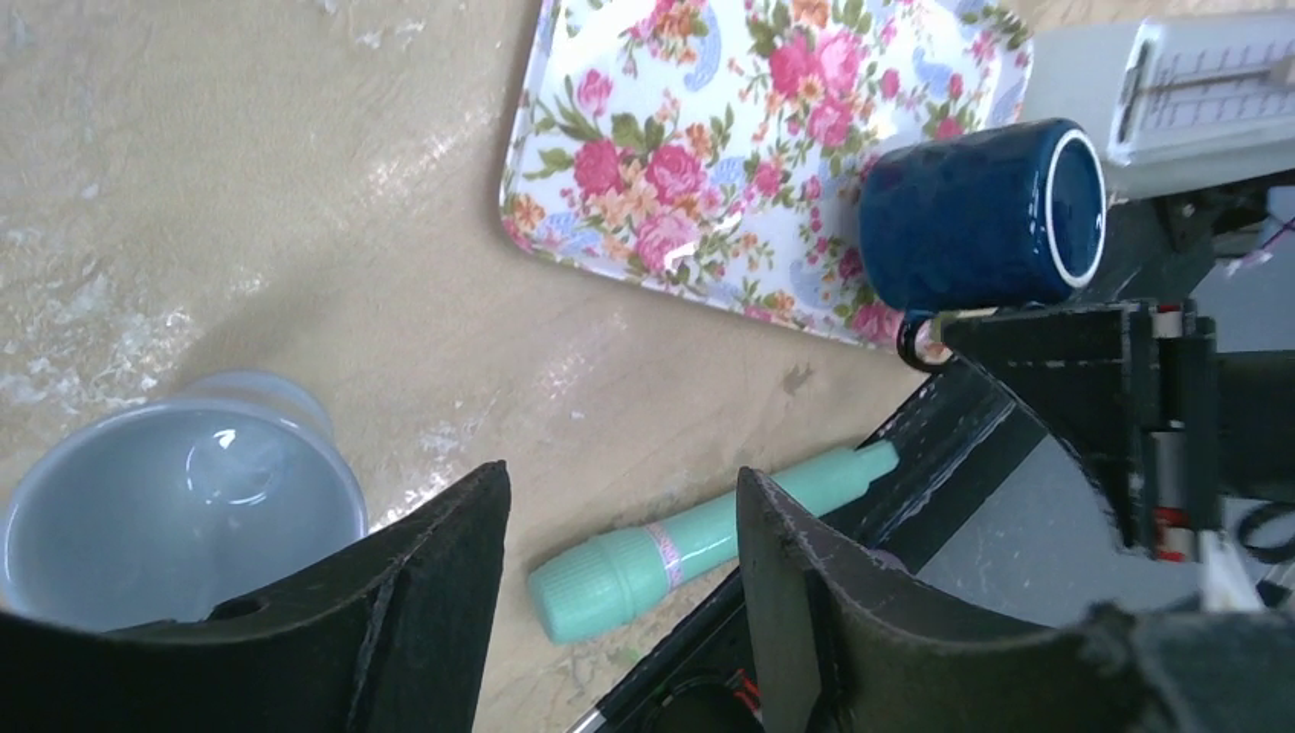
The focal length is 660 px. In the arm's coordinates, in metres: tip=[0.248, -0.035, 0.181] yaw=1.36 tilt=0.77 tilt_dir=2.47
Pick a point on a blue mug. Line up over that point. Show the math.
Blue mug: at (982, 205)
Spot straight below the gripper: (487, 366)
Error right in the picture ≈ 0.207 m
Error up in the picture ≈ 0.075 m
Picture right, in the arm's axes = (cos(yaw), sin(yaw)) = (cos(1.36), sin(1.36)) = (0.209, 0.978)
Picture up, in the arm's axes = (-sin(yaw), cos(yaw)) = (-0.978, 0.209)
Move = error right × picture right + error up × picture up = 0.207 × (0.209, 0.978) + 0.075 × (-0.978, 0.209) = (-0.030, 0.218) m
New position = tip + move = (0.248, -0.035) + (-0.030, 0.218) = (0.218, 0.183) m
Length of the move = √((-0.030)² + 0.218²) = 0.220 m
Lined up to begin with (within 0.02 m)? 0.220 ≥ 0.02, so no
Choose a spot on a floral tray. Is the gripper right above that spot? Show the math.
Floral tray: at (712, 110)
Spot straight below the gripper: (487, 366)
Error right in the picture ≈ 0.113 m
Error up in the picture ≈ 0.123 m
Picture right, in the arm's axes = (cos(yaw), sin(yaw)) = (cos(1.36), sin(1.36)) = (0.209, 0.978)
Picture up, in the arm's axes = (-sin(yaw), cos(yaw)) = (-0.978, 0.209)
Move = error right × picture right + error up × picture up = 0.113 × (0.209, 0.978) + 0.123 × (-0.978, 0.209) = (-0.097, 0.136) m
New position = tip + move = (0.248, -0.035) + (-0.097, 0.136) = (0.151, 0.101) m
Length of the move = √((-0.097)² + 0.136²) = 0.167 m
Lined up (within 0.02 m)? 0.167 ≥ 0.02, so no
